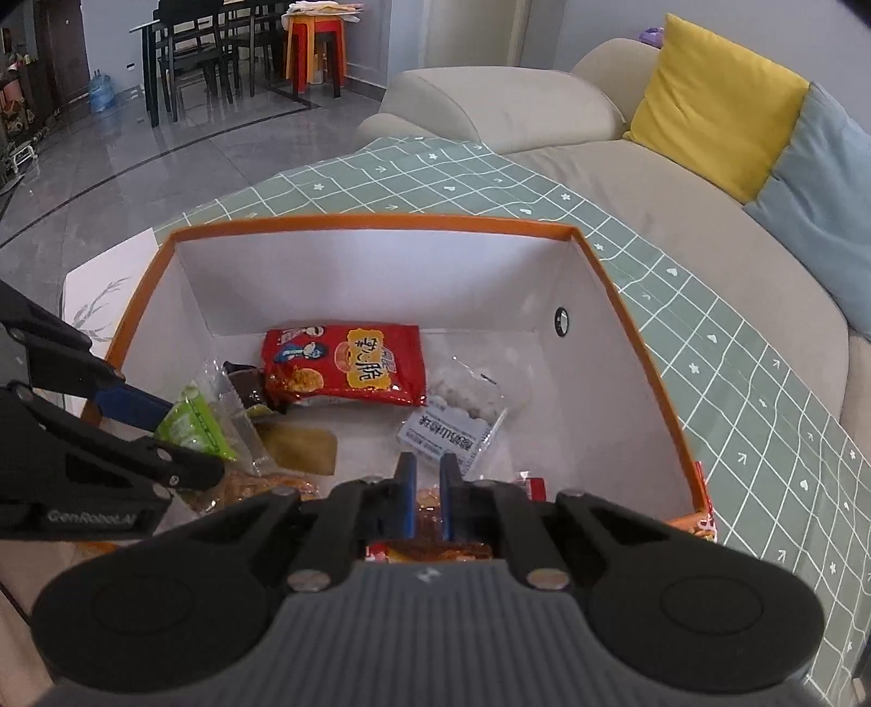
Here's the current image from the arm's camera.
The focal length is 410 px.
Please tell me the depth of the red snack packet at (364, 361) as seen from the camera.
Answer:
281 millimeters
